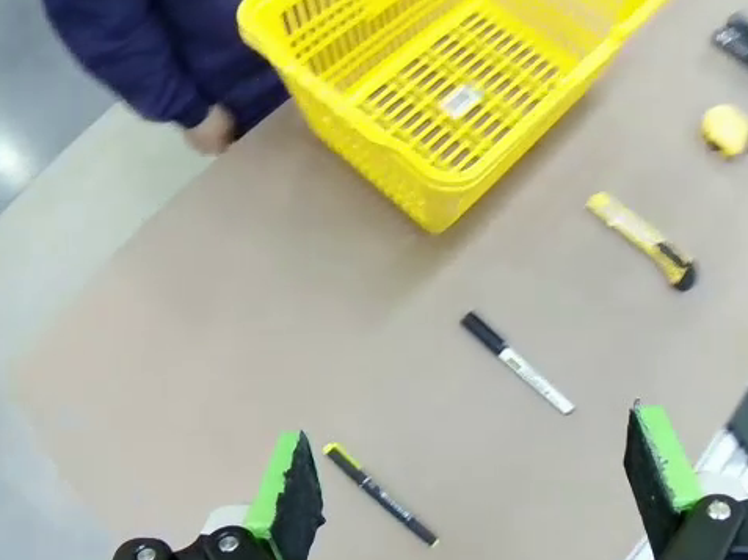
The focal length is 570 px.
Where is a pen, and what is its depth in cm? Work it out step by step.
Location: (482, 331)
Endpoints: (465, 315), (570, 411)
Size in pixels = √((570 − 465)² + (411 − 315)²) = 142 px
Real size ≈ 13.8 cm
Depth = focal length × real size ÷ size in pixels = 570 × 13.8 ÷ 142 = 55.4 cm
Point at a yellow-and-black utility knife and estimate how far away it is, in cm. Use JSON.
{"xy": [617, 215], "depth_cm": 58.5}
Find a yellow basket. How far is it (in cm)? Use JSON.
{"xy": [436, 33], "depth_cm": 65.0}
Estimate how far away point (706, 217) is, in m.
0.597
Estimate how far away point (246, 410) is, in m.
0.505
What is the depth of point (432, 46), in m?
0.647
